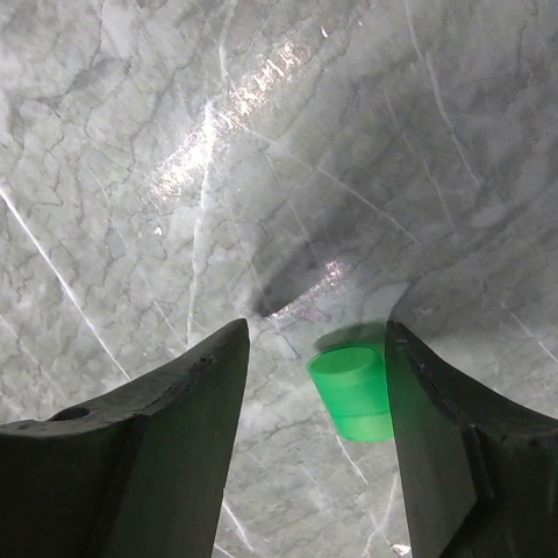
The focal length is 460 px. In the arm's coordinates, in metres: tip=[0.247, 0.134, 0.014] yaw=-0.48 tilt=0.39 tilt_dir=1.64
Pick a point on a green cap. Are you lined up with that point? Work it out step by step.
Green cap: at (349, 372)
Going straight down, the gripper lands at: (319, 323)
Offset right in the picture ≈ 0.013 m
Offset up in the picture ≈ -0.008 m
Picture right, in the arm's axes = (cos(yaw), sin(yaw)) = (cos(-0.48), sin(-0.48)) = (0.887, -0.462)
Picture up, in the arm's axes = (-sin(yaw), cos(yaw)) = (0.462, 0.887)
Move = offset right × picture right + offset up × picture up = 0.013 × (0.887, -0.462) + (-0.008) × (0.462, 0.887) = (0.008, -0.013) m
New position = tip + move = (0.247, 0.134) + (0.008, -0.013) = (0.255, 0.121) m
Length of the move = √(0.008² + (-0.013)²) = 0.015 m
Lined up (within 0.02 m)? 0.015 < 0.02, so yes
